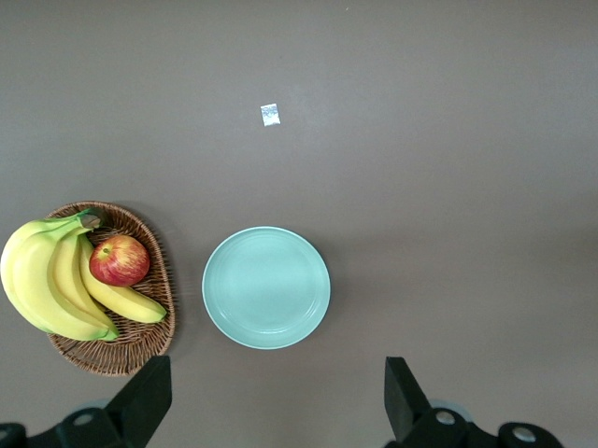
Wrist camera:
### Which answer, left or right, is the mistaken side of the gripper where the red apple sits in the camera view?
right

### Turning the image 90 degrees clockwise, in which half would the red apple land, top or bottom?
top

